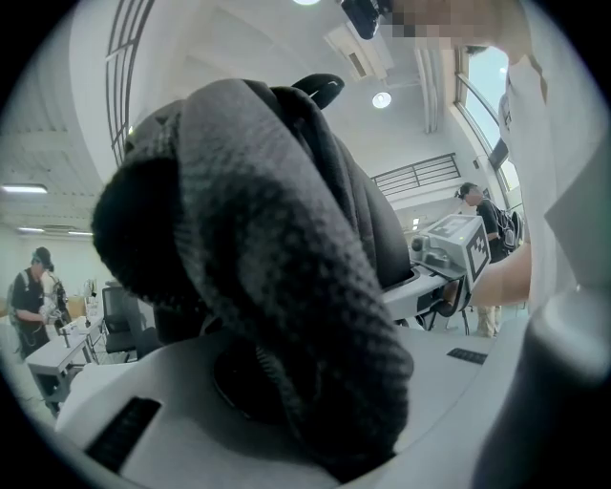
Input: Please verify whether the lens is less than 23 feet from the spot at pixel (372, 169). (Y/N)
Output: Y.
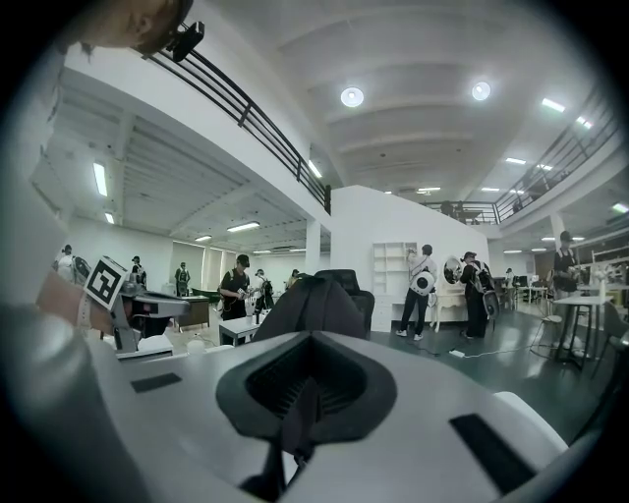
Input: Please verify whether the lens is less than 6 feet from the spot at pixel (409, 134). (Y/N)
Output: N.
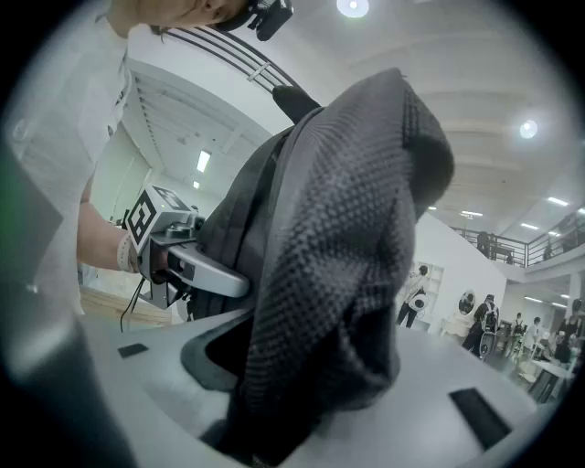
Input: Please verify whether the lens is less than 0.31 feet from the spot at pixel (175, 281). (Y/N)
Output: N.
